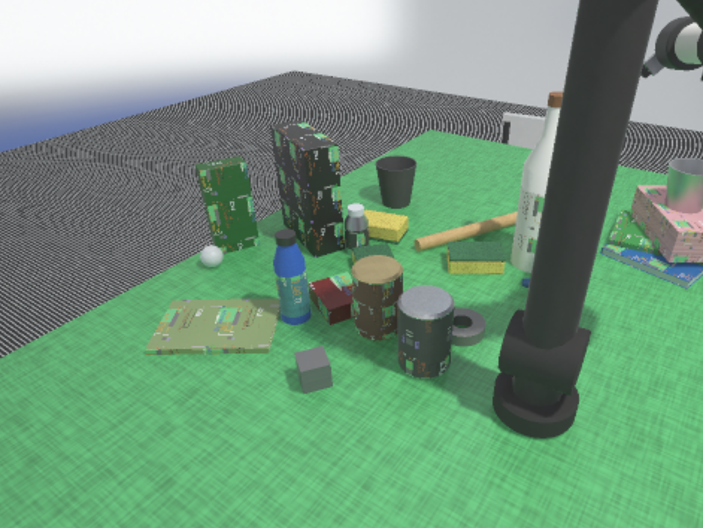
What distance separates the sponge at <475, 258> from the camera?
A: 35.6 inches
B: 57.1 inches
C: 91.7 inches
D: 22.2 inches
A

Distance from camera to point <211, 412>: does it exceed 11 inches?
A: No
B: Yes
B

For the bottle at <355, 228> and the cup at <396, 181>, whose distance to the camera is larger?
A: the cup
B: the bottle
A

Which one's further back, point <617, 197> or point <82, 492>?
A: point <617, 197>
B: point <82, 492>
A

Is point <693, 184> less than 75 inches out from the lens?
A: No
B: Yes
B

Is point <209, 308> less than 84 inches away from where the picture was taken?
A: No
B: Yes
B

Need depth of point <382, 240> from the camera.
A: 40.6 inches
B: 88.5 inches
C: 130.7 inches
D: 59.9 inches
A

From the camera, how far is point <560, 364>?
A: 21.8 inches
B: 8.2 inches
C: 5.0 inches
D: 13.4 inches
A

